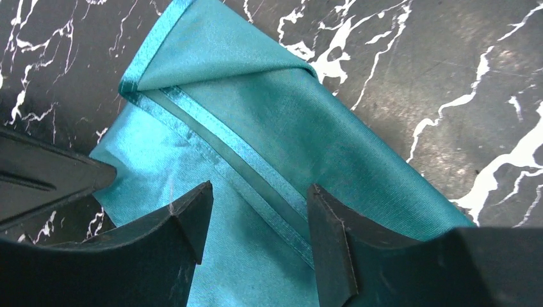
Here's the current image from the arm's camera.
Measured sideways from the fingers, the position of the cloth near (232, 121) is 0.015 m left.
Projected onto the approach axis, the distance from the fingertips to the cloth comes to 0.040 m.
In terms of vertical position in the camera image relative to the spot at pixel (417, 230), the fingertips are further up.
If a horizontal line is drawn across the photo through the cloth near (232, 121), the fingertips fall below it.
